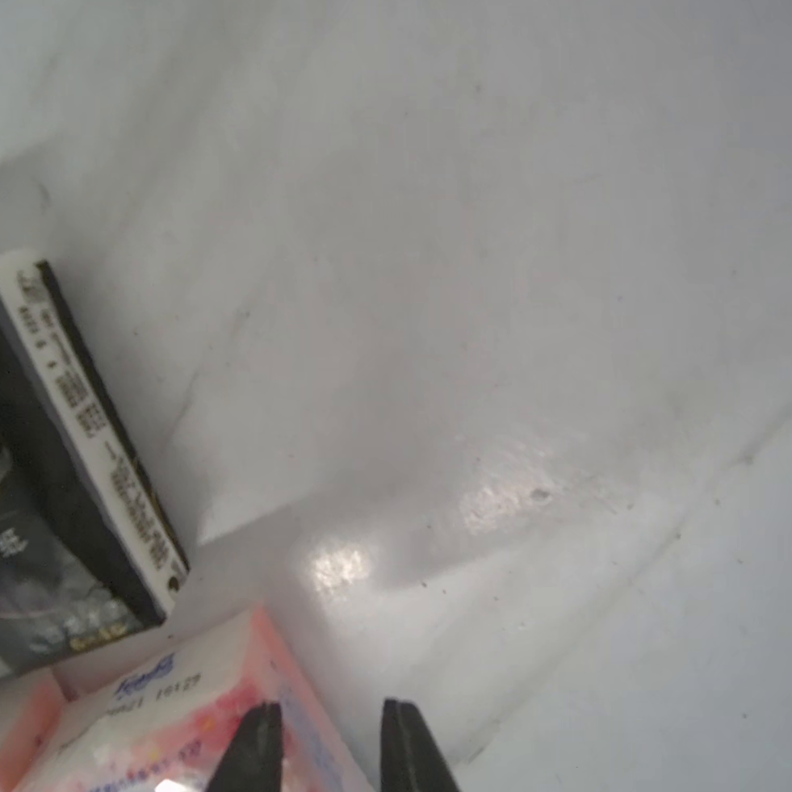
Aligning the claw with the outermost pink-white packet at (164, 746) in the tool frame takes 3 cm left and 0 cm down.
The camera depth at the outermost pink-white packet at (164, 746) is 10 cm.
